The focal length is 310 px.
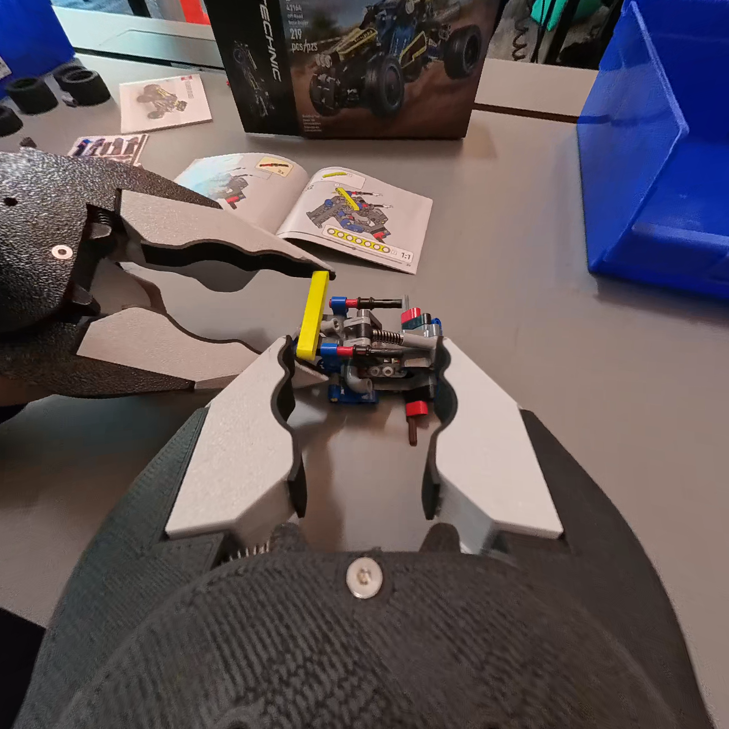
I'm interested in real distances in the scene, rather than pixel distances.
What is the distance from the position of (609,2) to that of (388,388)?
2592mm

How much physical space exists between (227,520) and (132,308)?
107mm

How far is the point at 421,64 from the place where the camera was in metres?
0.298

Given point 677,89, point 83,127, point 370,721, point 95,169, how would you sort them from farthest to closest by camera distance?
point 83,127
point 677,89
point 95,169
point 370,721

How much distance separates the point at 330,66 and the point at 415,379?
12.97 inches

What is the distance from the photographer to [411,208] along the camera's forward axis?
293 millimetres

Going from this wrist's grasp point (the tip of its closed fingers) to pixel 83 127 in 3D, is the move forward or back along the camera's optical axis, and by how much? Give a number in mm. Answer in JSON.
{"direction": "forward", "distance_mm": 219}

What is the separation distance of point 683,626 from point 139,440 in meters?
0.301

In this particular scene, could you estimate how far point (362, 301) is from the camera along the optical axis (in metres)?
0.167

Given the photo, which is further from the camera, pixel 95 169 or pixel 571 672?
pixel 95 169

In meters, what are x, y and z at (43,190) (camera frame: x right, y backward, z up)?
(-0.124, -0.118, 0.067)

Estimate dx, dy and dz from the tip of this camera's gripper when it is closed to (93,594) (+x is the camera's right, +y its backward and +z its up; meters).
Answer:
(-0.045, 0.102, -0.053)

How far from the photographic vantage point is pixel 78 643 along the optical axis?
0.150 feet

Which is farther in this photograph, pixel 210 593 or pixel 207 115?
pixel 207 115

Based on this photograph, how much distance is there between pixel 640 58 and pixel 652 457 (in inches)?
11.80

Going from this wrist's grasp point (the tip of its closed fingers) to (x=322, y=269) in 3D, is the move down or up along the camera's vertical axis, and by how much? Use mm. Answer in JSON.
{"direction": "up", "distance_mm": 40}

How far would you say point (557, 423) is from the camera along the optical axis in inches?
7.59

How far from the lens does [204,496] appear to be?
0.066 metres

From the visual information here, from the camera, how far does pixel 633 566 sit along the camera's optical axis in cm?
5.5

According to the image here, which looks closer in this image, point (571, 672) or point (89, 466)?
point (571, 672)

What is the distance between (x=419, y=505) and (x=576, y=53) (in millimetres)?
2137

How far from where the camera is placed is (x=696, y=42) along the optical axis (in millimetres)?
303

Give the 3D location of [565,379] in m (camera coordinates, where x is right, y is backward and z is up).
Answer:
(0.137, -0.208, -0.010)

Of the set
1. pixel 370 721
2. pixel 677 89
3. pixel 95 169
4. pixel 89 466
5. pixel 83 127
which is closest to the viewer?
pixel 370 721

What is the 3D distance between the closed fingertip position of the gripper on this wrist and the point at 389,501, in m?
0.094

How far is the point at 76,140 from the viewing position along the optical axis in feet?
1.161

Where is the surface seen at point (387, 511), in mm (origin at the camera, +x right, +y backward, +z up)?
(13, -169, -81)
